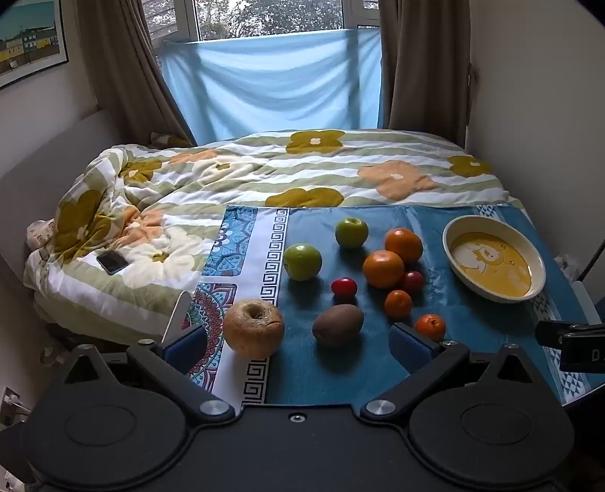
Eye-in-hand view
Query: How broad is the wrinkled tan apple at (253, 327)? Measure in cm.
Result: 6.7
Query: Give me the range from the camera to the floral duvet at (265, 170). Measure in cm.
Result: 110.7
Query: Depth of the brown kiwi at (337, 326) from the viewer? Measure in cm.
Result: 31.5
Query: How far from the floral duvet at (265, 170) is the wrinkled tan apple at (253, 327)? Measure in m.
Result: 0.932
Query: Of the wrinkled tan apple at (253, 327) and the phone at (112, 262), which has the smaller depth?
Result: wrinkled tan apple
